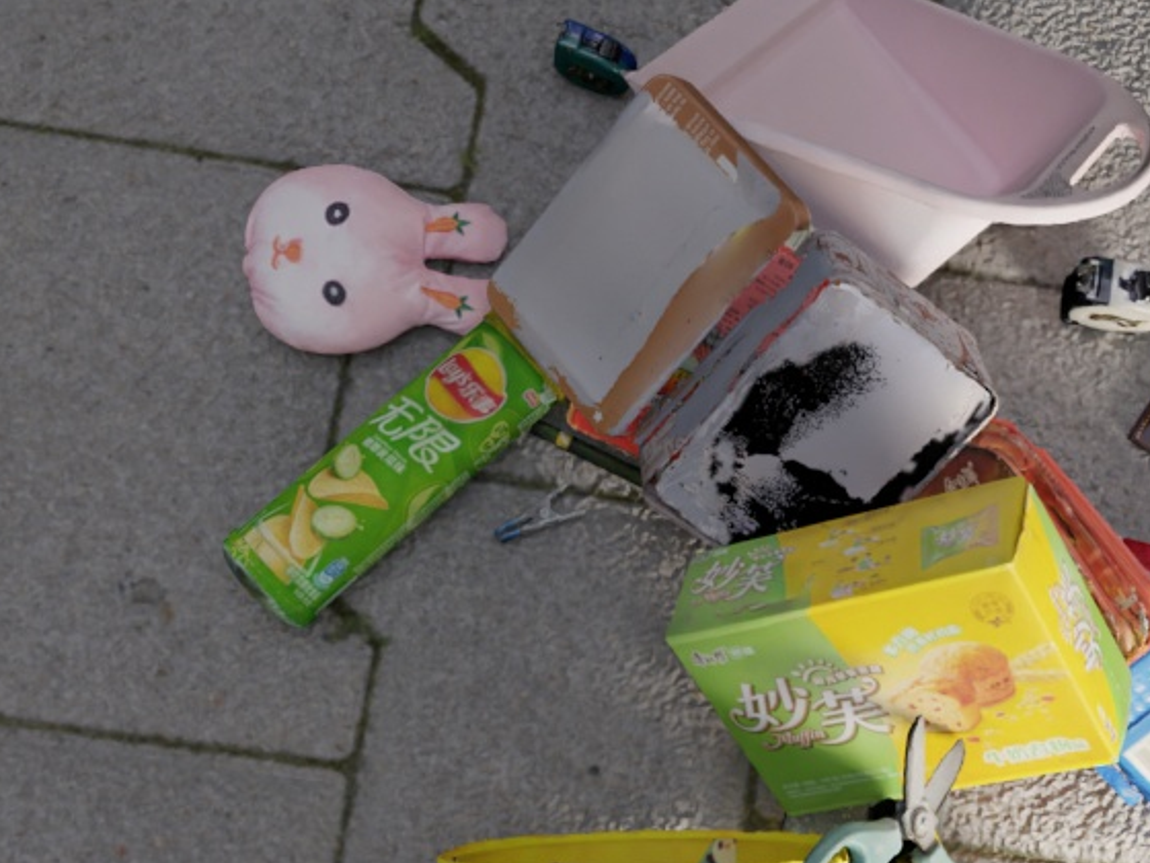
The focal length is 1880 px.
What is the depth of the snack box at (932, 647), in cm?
102.8
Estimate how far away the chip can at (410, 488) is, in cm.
112.2
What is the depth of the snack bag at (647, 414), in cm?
117.1
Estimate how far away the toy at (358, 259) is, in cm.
116.1
